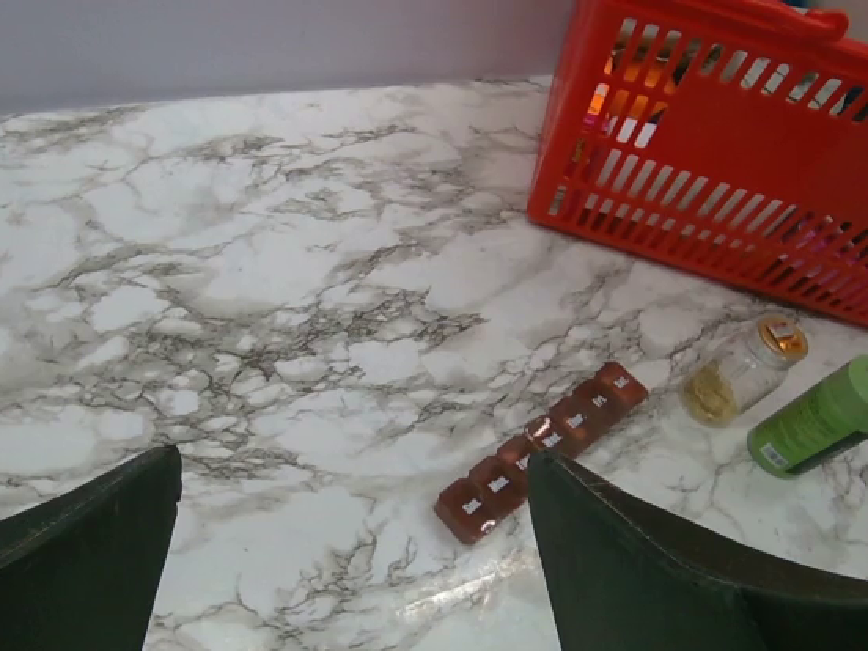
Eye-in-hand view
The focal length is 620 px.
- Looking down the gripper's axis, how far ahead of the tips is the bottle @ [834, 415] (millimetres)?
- 173 millimetres.
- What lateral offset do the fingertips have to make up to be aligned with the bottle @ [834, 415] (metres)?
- 0.323 metres right.
